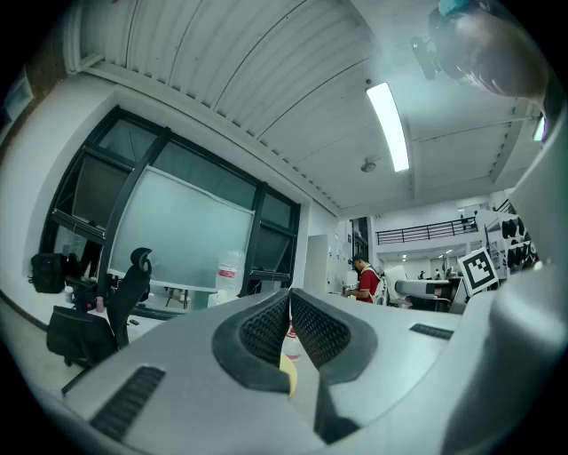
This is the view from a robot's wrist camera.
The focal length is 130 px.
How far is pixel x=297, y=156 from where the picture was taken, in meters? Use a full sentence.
Looking through the camera, pixel x=297, y=156 is about 1.946 m away.
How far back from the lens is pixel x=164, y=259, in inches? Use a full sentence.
Pixel x=164, y=259 sits 45.4 in from the camera.
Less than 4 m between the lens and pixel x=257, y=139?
Yes
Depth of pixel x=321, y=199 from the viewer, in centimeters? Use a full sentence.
The depth of pixel x=321, y=199 is 281.7 cm.
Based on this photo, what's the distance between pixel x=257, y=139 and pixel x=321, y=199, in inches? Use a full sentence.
distance from pixel x=257, y=139 to pixel x=321, y=199 is roughly 69.1 in
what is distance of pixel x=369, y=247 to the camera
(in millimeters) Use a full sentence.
The camera is separated from pixel x=369, y=247 by 6631 mm.
